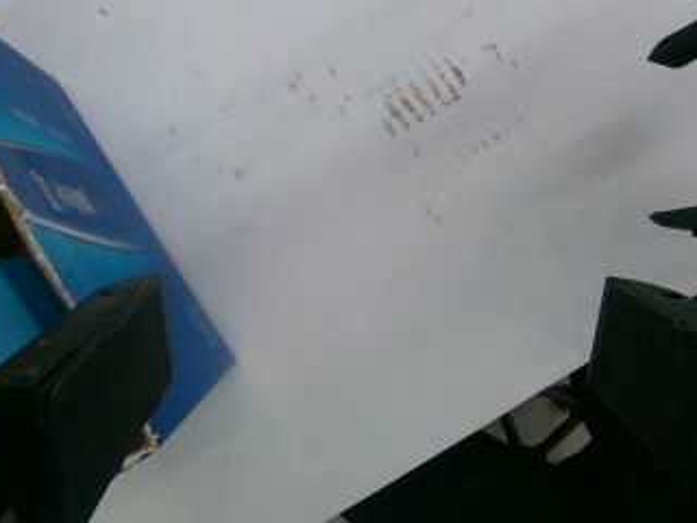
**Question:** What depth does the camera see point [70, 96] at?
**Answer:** 13 in

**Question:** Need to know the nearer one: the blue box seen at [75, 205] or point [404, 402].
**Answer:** the blue box seen at [75, 205]

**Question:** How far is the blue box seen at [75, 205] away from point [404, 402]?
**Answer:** 10 in

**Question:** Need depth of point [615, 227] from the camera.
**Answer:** 14 in

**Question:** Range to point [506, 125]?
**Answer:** 14 in

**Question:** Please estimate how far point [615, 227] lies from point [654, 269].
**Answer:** 2 in

